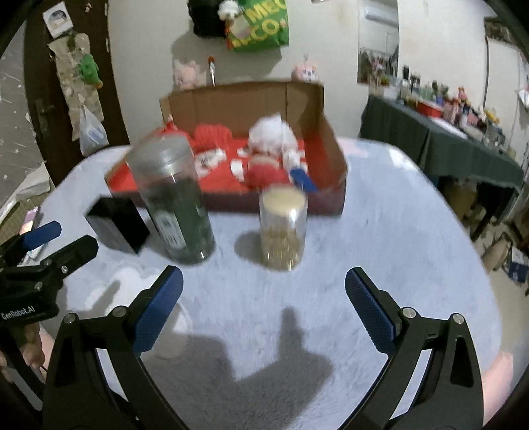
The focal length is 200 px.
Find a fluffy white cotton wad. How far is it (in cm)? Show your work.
Location: (270, 135)
Edges: (248, 142), (292, 130)
Apparent size = √((292 - 248)² + (142 - 130)²) = 46 px
Actual size ≈ 8.6 cm
Distance = focal length · actual size / apparent size = 200 · 8.6 / 46 = 37.4 cm
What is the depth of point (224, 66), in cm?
102.5
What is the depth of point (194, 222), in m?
0.179
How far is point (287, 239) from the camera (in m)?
0.173
